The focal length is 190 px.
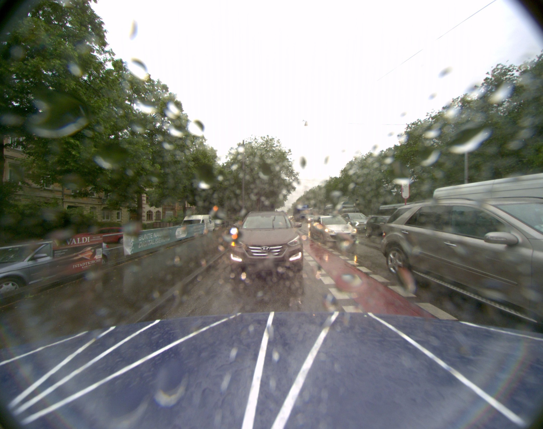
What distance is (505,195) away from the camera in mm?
4955

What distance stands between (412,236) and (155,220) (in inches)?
1973

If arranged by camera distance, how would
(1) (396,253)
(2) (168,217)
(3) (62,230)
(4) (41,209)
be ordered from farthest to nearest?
(2) (168,217) > (3) (62,230) > (4) (41,209) > (1) (396,253)

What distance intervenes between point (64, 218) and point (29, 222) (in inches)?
113

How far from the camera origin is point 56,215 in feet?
56.0

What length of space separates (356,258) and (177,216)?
160 feet

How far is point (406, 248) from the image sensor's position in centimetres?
406

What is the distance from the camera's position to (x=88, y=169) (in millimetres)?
8021

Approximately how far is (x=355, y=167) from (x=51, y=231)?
221 ft

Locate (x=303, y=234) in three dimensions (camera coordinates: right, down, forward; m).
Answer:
(2.56, 1.48, 15.67)

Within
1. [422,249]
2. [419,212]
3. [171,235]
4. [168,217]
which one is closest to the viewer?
[422,249]

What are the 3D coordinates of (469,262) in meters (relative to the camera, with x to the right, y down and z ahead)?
(2.81, 0.65, 2.72)

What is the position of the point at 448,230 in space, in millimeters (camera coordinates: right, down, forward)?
(2948, 240, 3202)

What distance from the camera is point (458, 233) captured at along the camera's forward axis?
3.07m

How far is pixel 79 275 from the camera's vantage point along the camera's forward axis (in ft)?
14.8

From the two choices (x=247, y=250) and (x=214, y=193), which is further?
(x=214, y=193)

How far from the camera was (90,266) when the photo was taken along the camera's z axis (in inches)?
189

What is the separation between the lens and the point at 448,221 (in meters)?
3.30

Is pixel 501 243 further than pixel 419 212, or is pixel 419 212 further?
pixel 419 212

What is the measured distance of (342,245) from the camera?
932cm

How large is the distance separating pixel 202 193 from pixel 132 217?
18.9 metres

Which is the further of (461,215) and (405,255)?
(405,255)

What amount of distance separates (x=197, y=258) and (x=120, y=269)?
219 centimetres
